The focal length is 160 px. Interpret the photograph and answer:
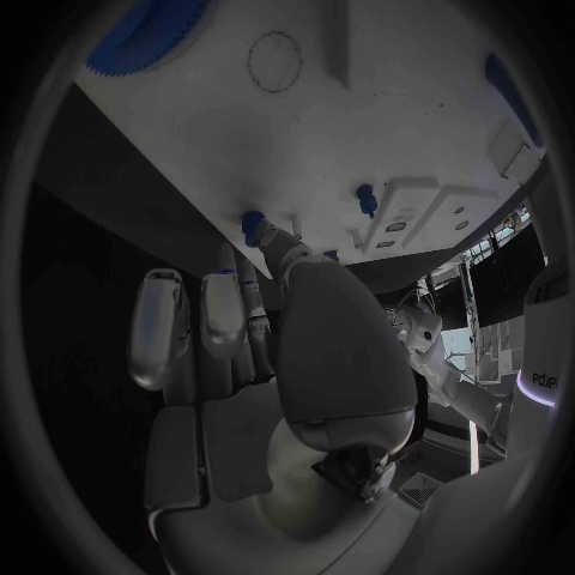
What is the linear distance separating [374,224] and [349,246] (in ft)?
0.176

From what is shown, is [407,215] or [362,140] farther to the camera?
[407,215]

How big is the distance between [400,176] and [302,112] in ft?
0.300

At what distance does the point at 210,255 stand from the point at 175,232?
5.9 cm

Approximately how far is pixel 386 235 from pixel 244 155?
0.168 meters

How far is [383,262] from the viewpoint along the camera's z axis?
0.277 metres

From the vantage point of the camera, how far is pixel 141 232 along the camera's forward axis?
130 mm

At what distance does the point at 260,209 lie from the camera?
13.0 centimetres

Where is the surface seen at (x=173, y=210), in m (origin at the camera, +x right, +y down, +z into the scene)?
(-0.097, -0.054, 0.116)

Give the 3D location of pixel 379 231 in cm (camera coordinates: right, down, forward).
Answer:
(10.7, -4.9, 15.8)

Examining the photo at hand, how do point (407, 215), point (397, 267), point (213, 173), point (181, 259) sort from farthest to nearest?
point (397, 267) → point (181, 259) → point (407, 215) → point (213, 173)

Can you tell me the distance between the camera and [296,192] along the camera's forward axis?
0.116 meters

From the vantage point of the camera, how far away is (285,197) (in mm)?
120

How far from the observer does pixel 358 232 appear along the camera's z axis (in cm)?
17.0

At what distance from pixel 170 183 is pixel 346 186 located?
5.32 inches

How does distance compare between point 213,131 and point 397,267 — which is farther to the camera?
point 397,267

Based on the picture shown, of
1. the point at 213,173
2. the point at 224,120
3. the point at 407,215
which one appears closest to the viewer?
the point at 224,120

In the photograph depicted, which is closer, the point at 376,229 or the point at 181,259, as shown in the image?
the point at 376,229

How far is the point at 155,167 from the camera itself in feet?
0.248

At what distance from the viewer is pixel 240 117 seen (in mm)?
63

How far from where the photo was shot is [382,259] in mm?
263

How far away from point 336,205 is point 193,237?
15.0 centimetres

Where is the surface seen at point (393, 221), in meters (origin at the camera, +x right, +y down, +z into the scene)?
(0.116, -0.055, 0.140)
